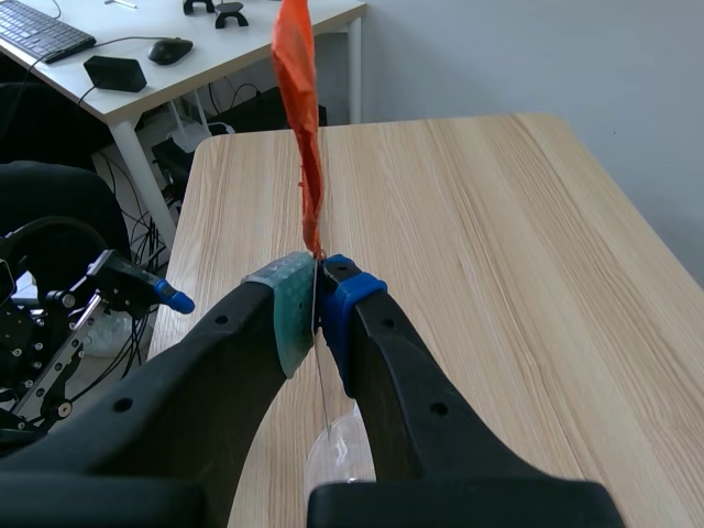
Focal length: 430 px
Give the depth of the spot at (155,290) relative to the camera. Answer: 32.7 cm
In this picture, how far from the camera is the spot at (218,429)? Answer: 8.0 cm
camera to the spot at (366,46) distance pls Answer: 119.5 cm
How far away does the spot at (594,124) sit from the point where this was shot? Answer: 88.2 cm
In this picture, how far from the camera is the spot at (443,182)? Answer: 61.0 cm
What is the depth separation between the spot at (455,460) and the spot at (685,185), the farther of the two? Answer: 76.9 cm
